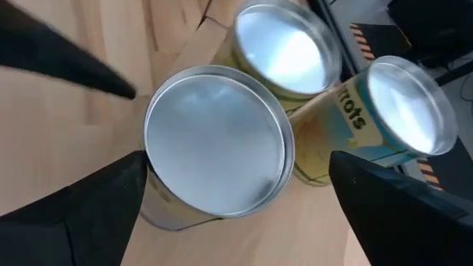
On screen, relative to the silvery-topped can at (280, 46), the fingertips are lower.
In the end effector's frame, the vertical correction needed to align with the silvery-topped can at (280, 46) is 0.036 m up.
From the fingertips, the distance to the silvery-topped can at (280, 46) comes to 0.071 m.
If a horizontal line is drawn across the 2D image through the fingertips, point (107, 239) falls below it.
